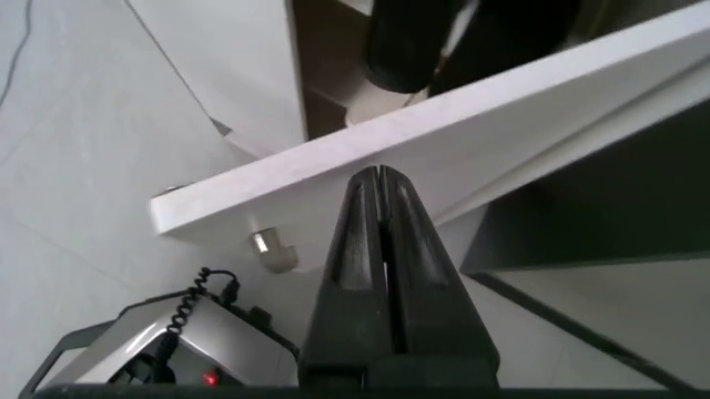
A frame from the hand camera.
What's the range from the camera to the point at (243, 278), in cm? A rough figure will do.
Approx. 86 cm.
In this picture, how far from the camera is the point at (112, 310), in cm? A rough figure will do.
Approx. 83 cm.
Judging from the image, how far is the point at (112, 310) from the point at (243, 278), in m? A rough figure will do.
Approx. 0.30 m.
